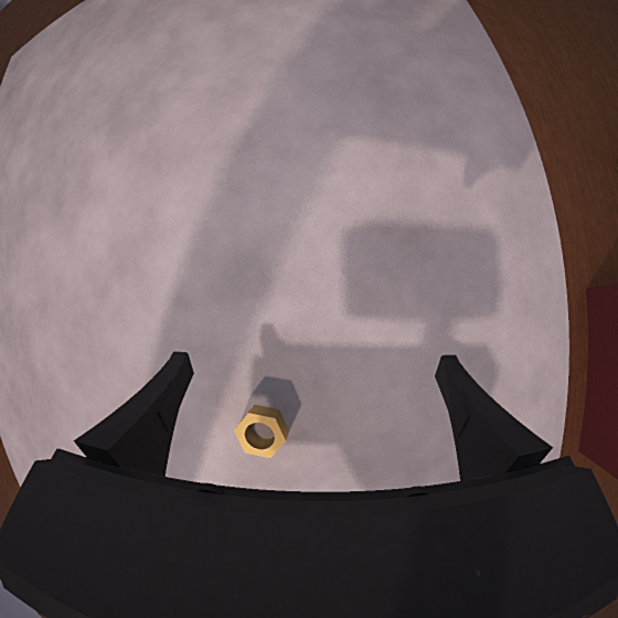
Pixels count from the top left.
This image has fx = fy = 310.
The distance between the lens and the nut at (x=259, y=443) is 7 in.
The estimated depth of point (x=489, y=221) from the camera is 6 in.
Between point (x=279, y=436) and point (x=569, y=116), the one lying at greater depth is point (x=569, y=116).
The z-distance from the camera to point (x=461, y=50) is 6 in.
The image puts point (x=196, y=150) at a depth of 7 in.
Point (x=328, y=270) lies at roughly 7 in from the camera.
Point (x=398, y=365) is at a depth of 6 in.
